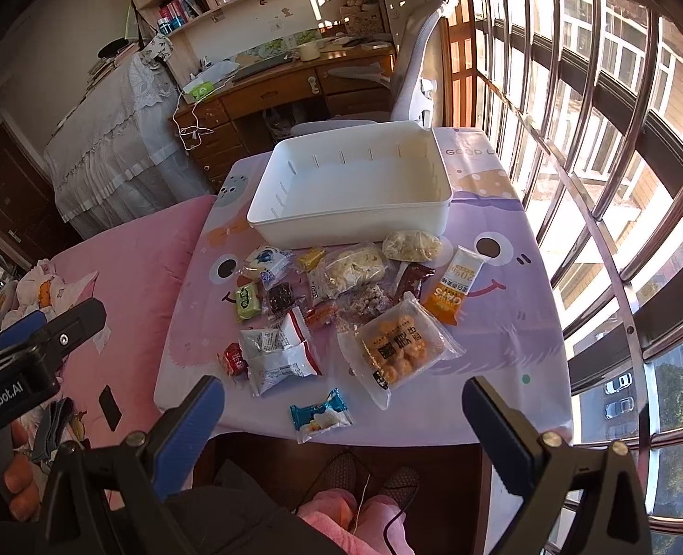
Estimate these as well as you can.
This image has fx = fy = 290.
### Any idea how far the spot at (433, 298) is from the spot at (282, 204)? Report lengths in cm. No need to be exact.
35

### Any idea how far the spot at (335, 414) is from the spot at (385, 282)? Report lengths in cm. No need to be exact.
19

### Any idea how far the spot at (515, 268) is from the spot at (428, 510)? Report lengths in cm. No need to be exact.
86

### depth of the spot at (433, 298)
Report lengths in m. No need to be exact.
0.36

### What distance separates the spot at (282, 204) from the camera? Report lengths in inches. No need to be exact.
22

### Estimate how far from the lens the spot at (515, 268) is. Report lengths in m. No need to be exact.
0.37

